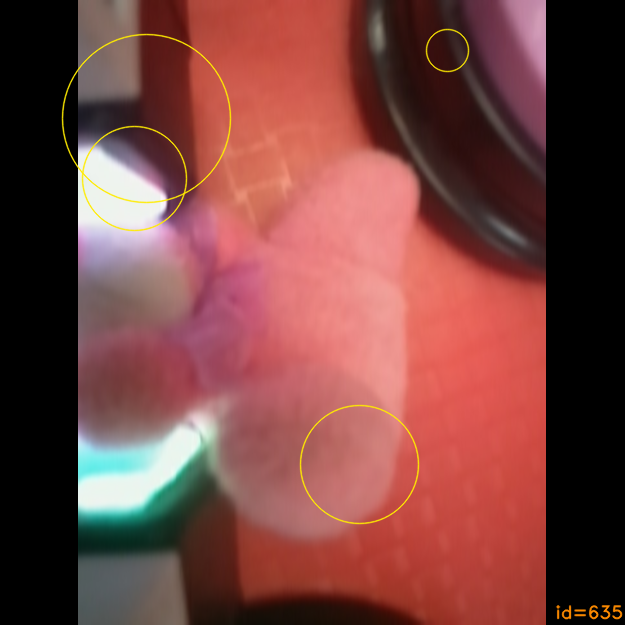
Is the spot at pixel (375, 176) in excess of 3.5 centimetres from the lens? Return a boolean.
True
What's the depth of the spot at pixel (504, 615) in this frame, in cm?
9.2 centimetres
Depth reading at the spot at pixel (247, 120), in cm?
7.8 centimetres
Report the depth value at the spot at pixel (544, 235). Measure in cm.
7.6 centimetres
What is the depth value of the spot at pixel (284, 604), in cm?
8.1 centimetres
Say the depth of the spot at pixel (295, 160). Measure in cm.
7.9 centimetres
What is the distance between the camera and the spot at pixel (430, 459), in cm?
8.7 centimetres
